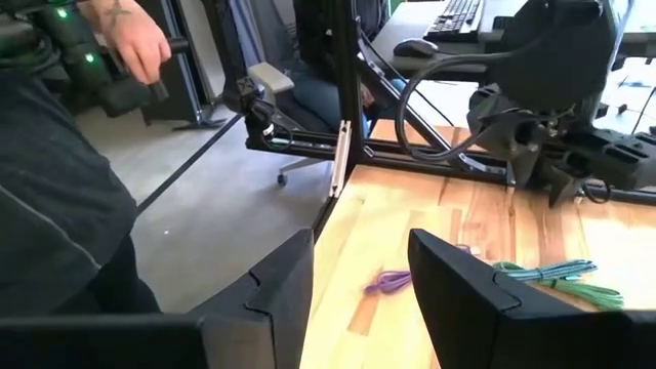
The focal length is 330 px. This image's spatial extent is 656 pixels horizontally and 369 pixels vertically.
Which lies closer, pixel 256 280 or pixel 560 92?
pixel 256 280

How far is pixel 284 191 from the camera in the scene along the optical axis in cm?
195.9

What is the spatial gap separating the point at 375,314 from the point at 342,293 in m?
0.06

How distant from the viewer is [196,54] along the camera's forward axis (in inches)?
99.37

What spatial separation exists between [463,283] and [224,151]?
8.055 feet

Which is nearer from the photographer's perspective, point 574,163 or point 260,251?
point 574,163

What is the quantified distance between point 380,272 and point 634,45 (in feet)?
2.52

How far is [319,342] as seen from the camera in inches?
17.68

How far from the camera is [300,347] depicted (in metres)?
0.09

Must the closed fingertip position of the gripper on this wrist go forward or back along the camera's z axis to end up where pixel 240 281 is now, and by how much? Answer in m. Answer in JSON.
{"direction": "back", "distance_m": 0.039}

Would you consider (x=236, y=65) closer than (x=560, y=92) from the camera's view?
No

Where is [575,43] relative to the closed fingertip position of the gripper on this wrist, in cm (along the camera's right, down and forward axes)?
(13.6, -10.4, 9.0)

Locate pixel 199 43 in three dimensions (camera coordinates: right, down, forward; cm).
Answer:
(-102.7, -107.3, 250.9)

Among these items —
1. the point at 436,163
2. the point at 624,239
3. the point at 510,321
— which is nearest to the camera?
the point at 510,321

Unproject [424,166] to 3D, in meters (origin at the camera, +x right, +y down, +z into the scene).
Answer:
(0.184, -0.036, 0.674)

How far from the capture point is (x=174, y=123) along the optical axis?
9.150 feet

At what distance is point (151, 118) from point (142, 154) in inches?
18.89

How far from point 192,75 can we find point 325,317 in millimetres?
2578

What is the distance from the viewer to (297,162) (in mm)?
2052

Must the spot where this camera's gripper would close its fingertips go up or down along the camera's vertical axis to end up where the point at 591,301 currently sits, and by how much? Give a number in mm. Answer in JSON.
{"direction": "down", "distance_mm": 139}

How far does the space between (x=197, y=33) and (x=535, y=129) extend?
272.9 cm

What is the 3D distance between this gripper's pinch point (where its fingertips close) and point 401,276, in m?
0.42

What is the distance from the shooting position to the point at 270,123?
31.01 inches

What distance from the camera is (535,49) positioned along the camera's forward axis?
20.8cm

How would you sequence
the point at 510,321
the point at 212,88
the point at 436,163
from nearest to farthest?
the point at 510,321
the point at 436,163
the point at 212,88

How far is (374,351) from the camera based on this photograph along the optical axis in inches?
17.04

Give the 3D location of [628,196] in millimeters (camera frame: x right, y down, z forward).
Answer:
(499, 20, 556)
